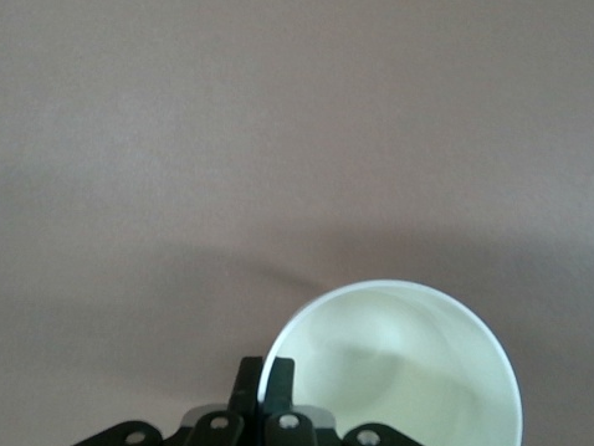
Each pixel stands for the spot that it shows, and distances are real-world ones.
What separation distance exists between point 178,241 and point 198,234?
1.1 centimetres

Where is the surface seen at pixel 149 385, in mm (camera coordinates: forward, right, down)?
(244, -75, 83)

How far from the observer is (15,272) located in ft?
0.79

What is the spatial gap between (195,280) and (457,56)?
0.563 feet

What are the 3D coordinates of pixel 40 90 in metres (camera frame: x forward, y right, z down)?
(0.238, -0.128, -0.066)

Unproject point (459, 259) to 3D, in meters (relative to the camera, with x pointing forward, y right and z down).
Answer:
(0.242, 0.081, 0.018)

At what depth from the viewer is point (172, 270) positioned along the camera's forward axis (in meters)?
0.24

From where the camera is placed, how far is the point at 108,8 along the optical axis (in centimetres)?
23.6

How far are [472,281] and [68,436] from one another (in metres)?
0.22

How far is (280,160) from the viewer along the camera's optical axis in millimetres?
240

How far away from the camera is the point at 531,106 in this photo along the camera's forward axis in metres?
0.24

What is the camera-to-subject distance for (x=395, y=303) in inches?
7.85

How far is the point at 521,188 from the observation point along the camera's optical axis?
9.46 inches

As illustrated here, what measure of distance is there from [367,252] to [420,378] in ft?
0.23

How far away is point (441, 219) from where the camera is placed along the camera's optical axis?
9.48 inches

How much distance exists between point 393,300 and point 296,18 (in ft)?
0.47

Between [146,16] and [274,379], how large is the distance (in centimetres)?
18.7

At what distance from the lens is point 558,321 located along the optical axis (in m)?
0.24
